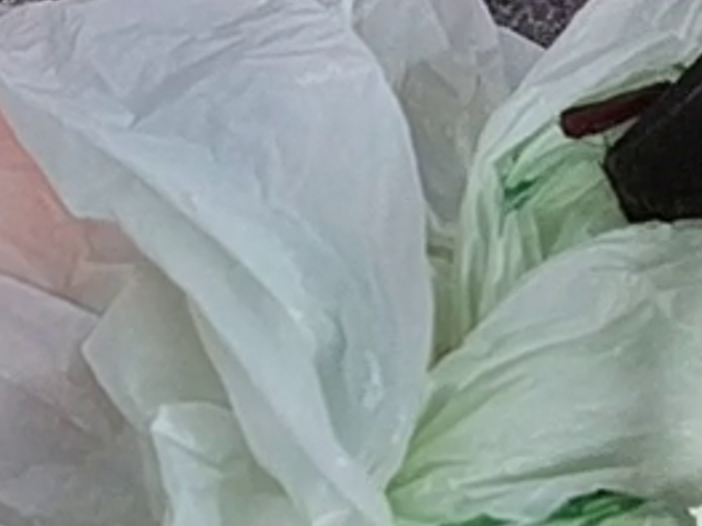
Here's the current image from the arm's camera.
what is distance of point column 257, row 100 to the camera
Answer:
11.4 centimeters.
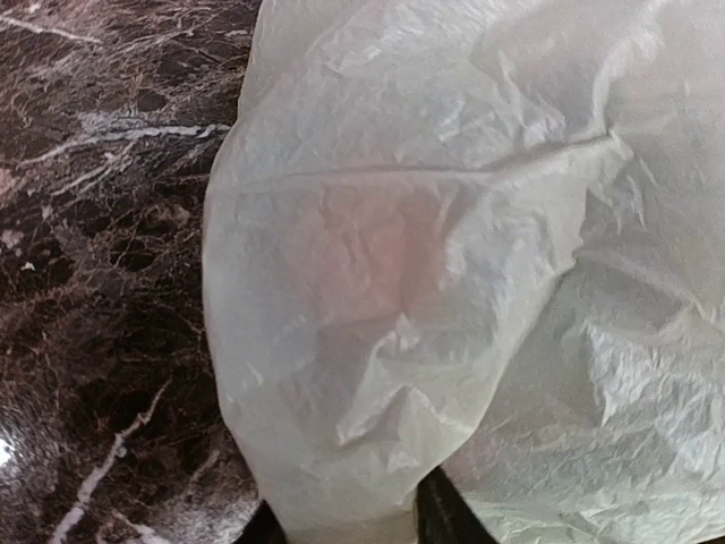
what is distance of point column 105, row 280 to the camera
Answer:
13.9 centimeters.
